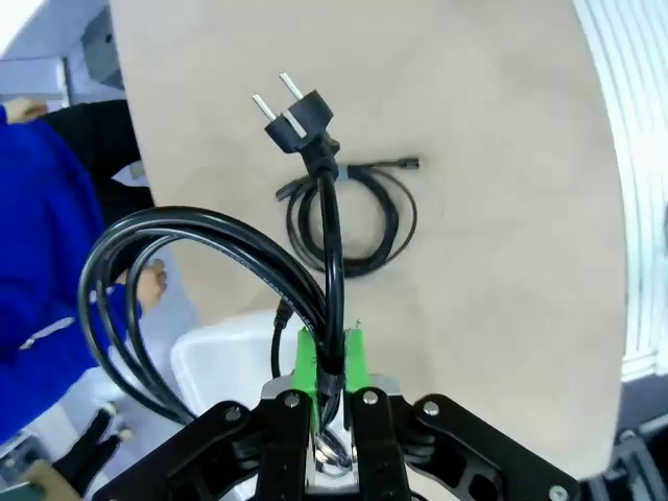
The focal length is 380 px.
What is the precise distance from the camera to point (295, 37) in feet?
1.27

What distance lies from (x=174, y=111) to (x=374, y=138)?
269 millimetres

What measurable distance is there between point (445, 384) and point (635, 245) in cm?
39.8

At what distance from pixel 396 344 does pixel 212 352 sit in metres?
0.25

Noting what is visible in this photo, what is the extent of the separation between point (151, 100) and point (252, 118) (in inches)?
6.41

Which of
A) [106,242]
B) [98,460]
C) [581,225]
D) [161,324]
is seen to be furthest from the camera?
[98,460]

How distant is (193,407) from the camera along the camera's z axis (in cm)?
44.6

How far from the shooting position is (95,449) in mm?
1912

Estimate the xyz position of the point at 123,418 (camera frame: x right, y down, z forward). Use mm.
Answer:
(-1423, 1087, 2137)

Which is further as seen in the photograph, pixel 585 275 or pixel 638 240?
pixel 638 240

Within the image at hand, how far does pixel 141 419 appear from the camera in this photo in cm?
207.4

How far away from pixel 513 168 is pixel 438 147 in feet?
0.28

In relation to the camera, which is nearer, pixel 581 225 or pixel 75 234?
pixel 581 225

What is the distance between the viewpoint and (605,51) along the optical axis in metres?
0.41

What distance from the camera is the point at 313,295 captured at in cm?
14.1

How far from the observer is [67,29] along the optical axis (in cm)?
103.9

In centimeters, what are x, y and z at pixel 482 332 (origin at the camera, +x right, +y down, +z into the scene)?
(18.5, 9.2, 43.9)

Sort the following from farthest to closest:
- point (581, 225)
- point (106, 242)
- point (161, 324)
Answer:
point (161, 324)
point (581, 225)
point (106, 242)

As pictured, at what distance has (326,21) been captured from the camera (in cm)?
37.3

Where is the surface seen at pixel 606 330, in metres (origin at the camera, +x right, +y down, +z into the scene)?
(0.356, 0.094, 0.396)

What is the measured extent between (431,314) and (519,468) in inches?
15.07

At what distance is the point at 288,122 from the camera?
144mm

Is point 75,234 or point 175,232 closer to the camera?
point 175,232
